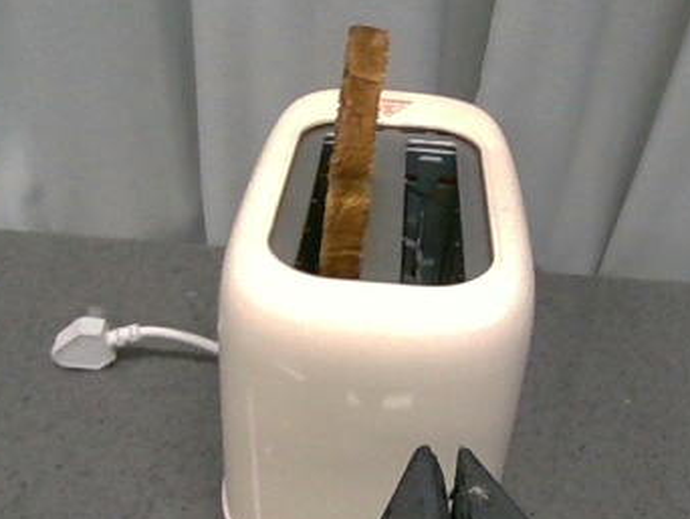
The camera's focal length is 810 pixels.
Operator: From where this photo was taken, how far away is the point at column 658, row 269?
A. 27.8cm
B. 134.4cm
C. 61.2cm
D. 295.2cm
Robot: C. 61.2cm
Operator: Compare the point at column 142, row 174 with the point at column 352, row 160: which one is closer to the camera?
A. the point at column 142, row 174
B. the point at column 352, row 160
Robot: B. the point at column 352, row 160
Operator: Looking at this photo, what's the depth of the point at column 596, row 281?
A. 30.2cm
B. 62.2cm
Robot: B. 62.2cm
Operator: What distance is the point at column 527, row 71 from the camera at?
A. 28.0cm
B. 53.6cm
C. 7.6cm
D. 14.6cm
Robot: B. 53.6cm
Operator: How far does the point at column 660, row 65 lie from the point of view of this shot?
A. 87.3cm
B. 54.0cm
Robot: B. 54.0cm
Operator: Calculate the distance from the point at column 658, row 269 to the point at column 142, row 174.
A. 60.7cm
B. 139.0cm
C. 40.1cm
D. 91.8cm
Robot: C. 40.1cm
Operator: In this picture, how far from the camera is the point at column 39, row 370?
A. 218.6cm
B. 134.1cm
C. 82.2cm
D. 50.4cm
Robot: D. 50.4cm
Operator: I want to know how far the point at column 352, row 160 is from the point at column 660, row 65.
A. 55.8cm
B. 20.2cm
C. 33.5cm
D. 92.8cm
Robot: C. 33.5cm
